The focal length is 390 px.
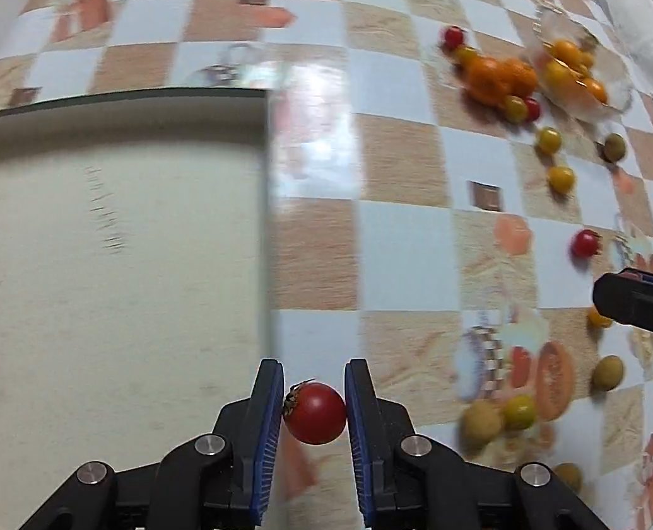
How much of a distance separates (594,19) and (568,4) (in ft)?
0.154

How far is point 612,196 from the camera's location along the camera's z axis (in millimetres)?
279

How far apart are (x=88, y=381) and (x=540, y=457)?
27.6 cm

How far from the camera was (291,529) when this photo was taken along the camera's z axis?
17.3cm

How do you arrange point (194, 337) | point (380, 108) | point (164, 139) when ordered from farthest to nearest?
point (380, 108)
point (164, 139)
point (194, 337)

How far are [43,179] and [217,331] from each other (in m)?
0.149

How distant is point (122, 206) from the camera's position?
198 mm

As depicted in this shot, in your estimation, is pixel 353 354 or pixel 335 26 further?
pixel 335 26

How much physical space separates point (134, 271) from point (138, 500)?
0.151 meters

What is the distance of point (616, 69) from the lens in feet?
0.920

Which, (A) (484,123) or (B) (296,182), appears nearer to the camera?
(B) (296,182)

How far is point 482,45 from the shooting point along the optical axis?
0.977ft

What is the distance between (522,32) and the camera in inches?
12.65

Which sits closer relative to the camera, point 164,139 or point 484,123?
point 164,139

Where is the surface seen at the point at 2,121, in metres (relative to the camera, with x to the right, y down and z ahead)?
(-0.204, -0.093, 0.171)

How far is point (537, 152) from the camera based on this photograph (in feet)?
0.888

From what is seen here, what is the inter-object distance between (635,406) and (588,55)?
35.2 centimetres

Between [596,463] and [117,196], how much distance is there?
37.2 cm

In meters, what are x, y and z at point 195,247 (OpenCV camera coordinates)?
(-0.070, -0.009, 0.201)

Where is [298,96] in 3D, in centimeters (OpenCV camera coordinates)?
(-1.8, -11.3, 24.3)

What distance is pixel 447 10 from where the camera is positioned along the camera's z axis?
304 millimetres

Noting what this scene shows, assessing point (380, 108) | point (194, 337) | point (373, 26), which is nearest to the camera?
point (194, 337)

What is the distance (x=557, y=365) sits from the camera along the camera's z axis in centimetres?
22.5
